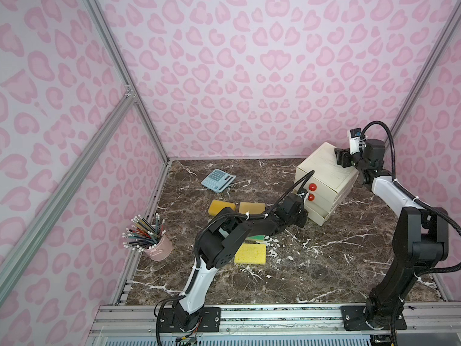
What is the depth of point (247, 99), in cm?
101.4
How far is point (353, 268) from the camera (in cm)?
85.8
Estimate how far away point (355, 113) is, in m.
1.073
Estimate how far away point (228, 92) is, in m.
0.991
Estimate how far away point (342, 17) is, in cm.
78.8
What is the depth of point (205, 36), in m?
0.832
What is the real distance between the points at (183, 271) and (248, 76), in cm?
82.0
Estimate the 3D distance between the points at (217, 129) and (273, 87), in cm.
35.0
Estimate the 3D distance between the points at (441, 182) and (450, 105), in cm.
28.6
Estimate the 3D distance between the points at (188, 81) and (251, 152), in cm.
47.9
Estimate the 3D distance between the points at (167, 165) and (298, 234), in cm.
80.4
